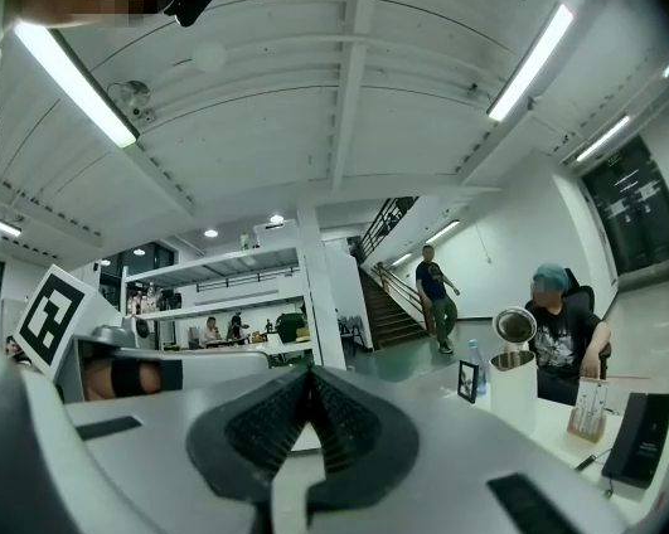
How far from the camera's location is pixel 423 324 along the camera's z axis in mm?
4245

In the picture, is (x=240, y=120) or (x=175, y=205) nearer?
(x=240, y=120)

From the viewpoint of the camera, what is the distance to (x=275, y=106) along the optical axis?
1.29 metres

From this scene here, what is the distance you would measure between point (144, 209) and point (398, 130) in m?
3.32

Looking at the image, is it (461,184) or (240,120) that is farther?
(461,184)

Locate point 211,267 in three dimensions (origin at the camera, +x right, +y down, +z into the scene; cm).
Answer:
(-120.6, -0.2, 163.6)

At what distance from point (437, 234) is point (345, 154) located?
3.50 m

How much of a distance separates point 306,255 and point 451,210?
3.75 metres

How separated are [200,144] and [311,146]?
3.656 ft

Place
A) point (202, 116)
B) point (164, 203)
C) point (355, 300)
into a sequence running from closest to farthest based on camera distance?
point (202, 116), point (164, 203), point (355, 300)

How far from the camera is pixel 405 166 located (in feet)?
7.96

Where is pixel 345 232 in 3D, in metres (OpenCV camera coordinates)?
(0.461, -1.389, 7.577)

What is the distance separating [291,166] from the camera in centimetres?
205.1

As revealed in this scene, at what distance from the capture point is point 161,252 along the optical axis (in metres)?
5.62

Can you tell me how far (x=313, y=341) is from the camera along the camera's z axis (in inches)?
54.81

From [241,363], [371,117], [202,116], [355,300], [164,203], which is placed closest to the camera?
[241,363]

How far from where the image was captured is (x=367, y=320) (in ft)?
12.82

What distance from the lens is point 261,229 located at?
1744 millimetres

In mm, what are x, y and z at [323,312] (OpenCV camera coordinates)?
(-113, 472, 1909)

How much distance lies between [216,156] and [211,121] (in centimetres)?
42.1

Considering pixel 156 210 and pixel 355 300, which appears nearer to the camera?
pixel 156 210

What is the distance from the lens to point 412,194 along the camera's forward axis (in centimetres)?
267.7

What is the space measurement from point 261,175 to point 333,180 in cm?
86.4
